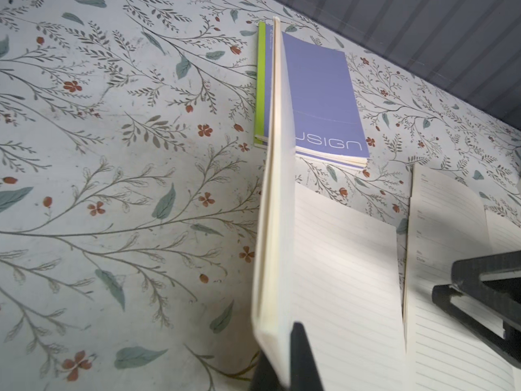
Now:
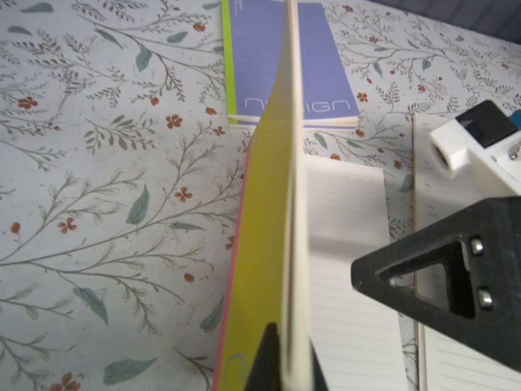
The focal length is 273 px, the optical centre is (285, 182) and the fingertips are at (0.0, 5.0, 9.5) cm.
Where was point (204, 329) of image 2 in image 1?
[213, 329]
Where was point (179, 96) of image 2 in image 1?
[212, 109]
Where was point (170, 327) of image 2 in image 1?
[182, 322]
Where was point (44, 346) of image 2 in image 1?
[62, 321]
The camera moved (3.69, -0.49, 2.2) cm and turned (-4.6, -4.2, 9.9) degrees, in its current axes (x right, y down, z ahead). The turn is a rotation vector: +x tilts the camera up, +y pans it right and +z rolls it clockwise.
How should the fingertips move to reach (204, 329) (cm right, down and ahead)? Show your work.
Same point in image 1: (213, 329)
Lens distortion: small
Corrected for the turn = (213, 329) rotated by (4.6, 4.2, -9.9) degrees = (259, 308)
Disparity in x = 259 - 204 = 55 px
Pixels from centre = 259 - 285 = -26 px
Depth = (focal length · move right - pixels from centre · move ahead) / disparity = (273 · 3.69 - (-26) · 2.2) / 55 = (1007.37 - (-57.2)) / 55 = 1064.57 / 55 = 19.4 cm
Right of the camera ≈ -5.8 cm
Down from the camera ≈ 9.7 cm
Offset = (right, down, depth) - fingertips = (-5.8, 9.7, 19.4) - (0.0, 5.0, 9.5) = (-5.8, 4.7, 9.9) cm
If I closed now, would that point be between the fingertips? no
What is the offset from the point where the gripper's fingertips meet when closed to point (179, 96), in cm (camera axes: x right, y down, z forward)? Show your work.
Same point in image 1: (212, 109)
Lens distortion: small
Corrected for the turn = (212, 109) rotated by (4.6, 4.2, -9.9) degrees = (218, 99)
Disparity in x = 218 - 179 = 39 px
Pixels from centre = 218 - 285 = -67 px
Depth = (focal length · move right - pixels from centre · move ahead) / disparity = (273 · 3.69 - (-67) · 2.2) / 39 = (1007.37 - (-147.4)) / 39 = 1154.77 / 39 = 29.6 cm
Right of the camera ≈ -11.5 cm
Down from the camera ≈ -8.7 cm
Offset = (right, down, depth) - fingertips = (-11.5, -8.7, 29.6) - (0.0, 5.0, 9.5) = (-11.5, -13.7, 20.1) cm
If I closed now, would that point be between the fingertips? no
